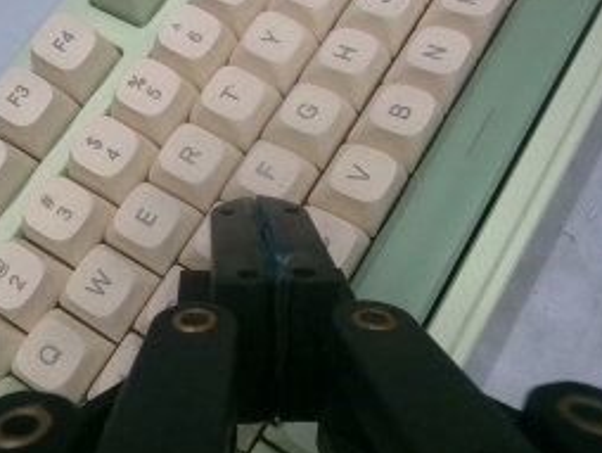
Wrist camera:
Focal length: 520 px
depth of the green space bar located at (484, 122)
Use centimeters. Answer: 11.7 cm.
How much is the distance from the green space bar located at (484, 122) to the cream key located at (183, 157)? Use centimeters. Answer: 7.0 cm.
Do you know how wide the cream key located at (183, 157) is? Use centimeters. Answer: 1.7 cm.
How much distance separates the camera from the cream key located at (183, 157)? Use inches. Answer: 4.9 in.
